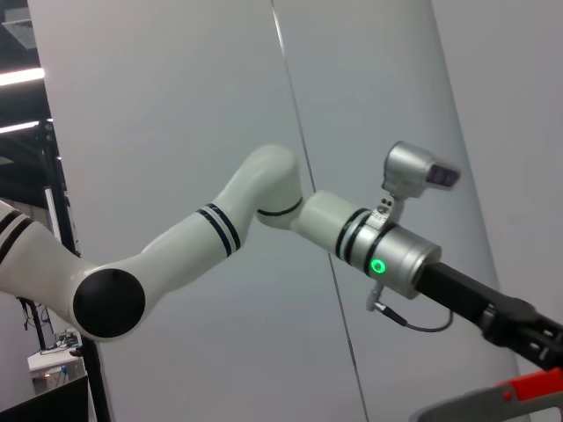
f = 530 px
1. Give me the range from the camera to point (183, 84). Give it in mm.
It's 903 mm away.
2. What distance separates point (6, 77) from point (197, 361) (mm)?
About 3761 mm, straight-line.
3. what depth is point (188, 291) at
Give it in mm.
Point (188, 291) sits about 871 mm away.
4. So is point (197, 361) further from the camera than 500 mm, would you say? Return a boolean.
True
